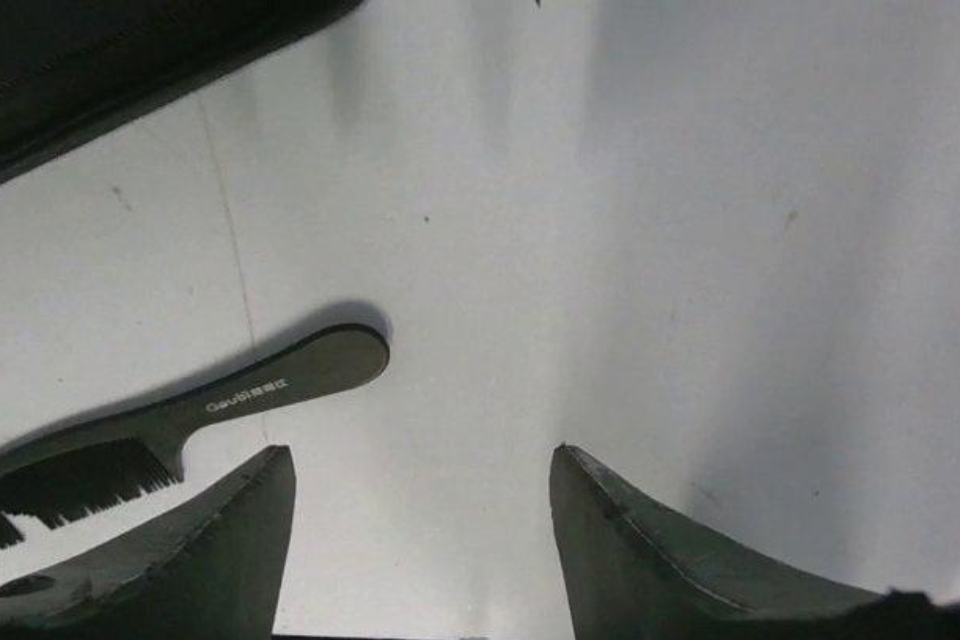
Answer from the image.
If the hand keeps moving straight where it points, how far until the fingertips are level with the black comb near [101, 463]? Use a full sentence.
In the pointing direction, the distance still to close between the jaws and the black comb is 4.7 cm.
Can you see if the black comb is left of the fingertips? Reply YES or NO.
YES
